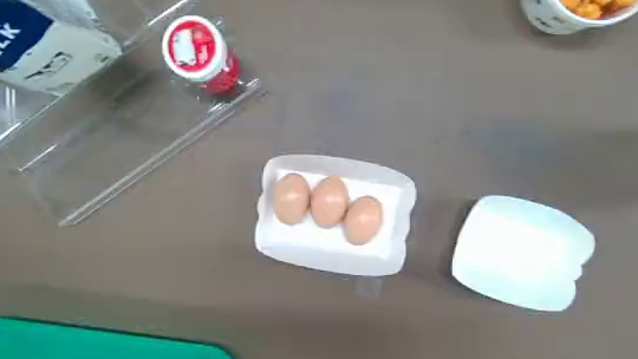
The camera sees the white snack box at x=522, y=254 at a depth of 20.8 inches.
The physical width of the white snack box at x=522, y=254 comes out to 5.9 inches.
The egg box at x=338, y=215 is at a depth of 20.3 inches.
